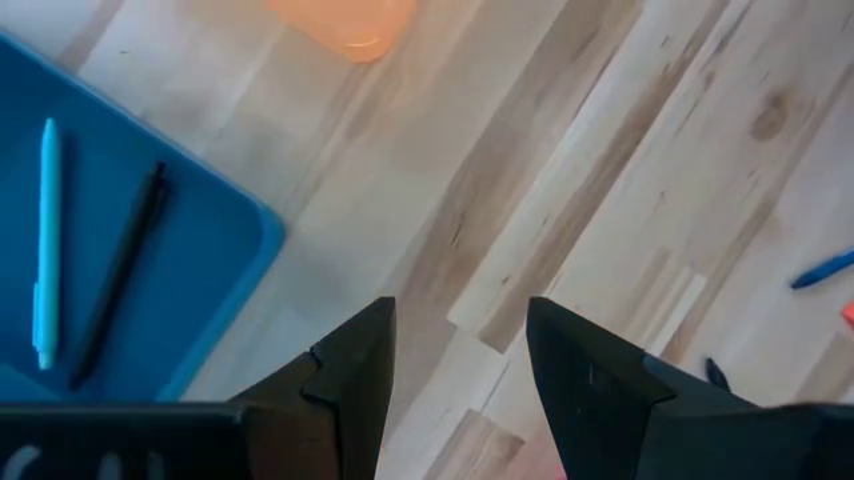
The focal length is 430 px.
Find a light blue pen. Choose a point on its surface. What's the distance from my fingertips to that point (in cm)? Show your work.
Where the fingertips would meet: pixel (469, 319), depth ≈ 11.0 cm
Light blue pen: pixel (48, 240), depth ≈ 25.1 cm
Ahead = object depth - fingertip depth = 25.1 - 11.0 = 14.1 cm
Right of the fingertips ≈ -23.4 cm
Down from the fingertips ≈ -2.1 cm
Straight-line distance = sqrt(ahead^2 + right^2 + down^2) = sqrt(14.1^2 + (-23.4)^2 + (-2.1)^2) = 27.4 cm
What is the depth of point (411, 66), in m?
0.267
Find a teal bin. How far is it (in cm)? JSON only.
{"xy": [200, 267], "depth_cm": 26.3}
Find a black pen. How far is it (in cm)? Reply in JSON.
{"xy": [120, 272], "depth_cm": 25.6}
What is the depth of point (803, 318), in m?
0.285
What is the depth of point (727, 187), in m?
0.280
